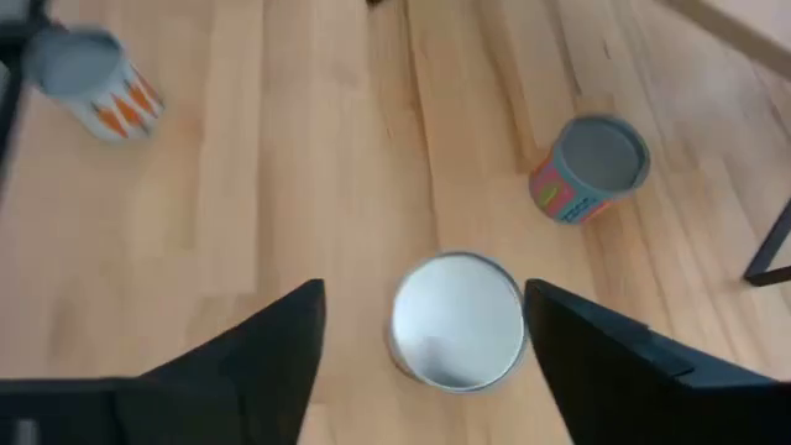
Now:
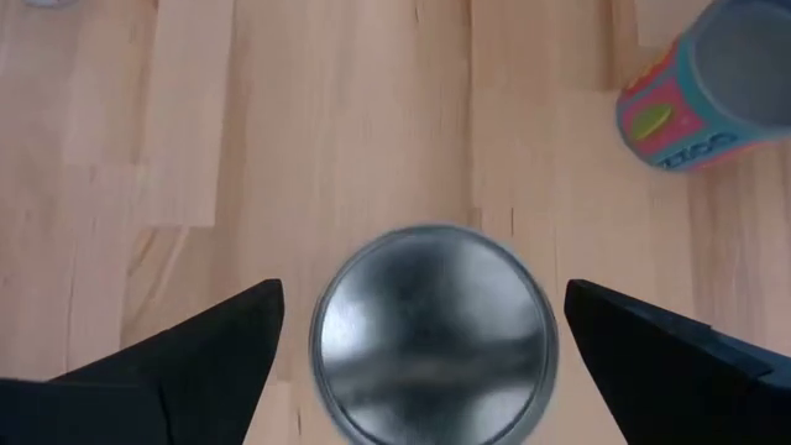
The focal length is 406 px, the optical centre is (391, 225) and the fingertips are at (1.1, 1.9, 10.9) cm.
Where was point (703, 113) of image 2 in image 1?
[574, 186]
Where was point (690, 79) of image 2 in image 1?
[562, 167]
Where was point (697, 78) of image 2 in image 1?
[566, 167]
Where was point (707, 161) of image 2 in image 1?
[588, 215]
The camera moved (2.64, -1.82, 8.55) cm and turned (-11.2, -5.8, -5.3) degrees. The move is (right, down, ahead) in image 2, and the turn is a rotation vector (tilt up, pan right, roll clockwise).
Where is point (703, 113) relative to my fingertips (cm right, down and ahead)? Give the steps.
Match in image 1: (574, 186)
Lens distortion: small
Corrected for the turn = (574, 186) rotated by (11.2, 5.8, 5.3) degrees = (641, 120)
Disparity in x = 641 - 703 = -62 px
Pixels from centre = 641 - 391 = 250 px
Depth = (focal length × move right - pixels from centre × move ahead) / disparity = (406 × 2.64 - 250 × 8.55) / (-62) = (1071.84 - 2137.5) / (-62) = -1065.66 / (-62) = 17.2 cm
Right of the camera ≈ 13.4 cm
Down from the camera ≈ -4.8 cm
Offset = (right, down, depth) - fingertips = (13.4, -4.8, 17.2) - (1.1, 1.9, 10.9) = (12.3, -6.7, 6.3) cm
Between the fingers? no
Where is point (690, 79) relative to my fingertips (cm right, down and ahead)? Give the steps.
Match in image 1: (562, 167)
Lens distortion: small
Corrected for the turn = (562, 167) rotated by (11.2, 5.8, 5.3) degrees = (631, 97)
Disparity in x = 631 - 690 = -59 px
Pixels from centre = 631 - 391 = 240 px
Depth = (focal length × move right - pixels from centre × move ahead) / disparity = (406 × 2.64 - 240 × 8.55) / (-59) = (1071.84 - 2052) / (-59) = -980.16 / (-59) = 16.6 cm
Right of the camera ≈ 12.4 cm
Down from the camera ≈ -6.0 cm
Offset = (right, down, depth) - fingertips = (12.4, -6.0, 16.6) - (1.1, 1.9, 10.9) = (11.3, -7.9, 5.7) cm
Between the fingers? no
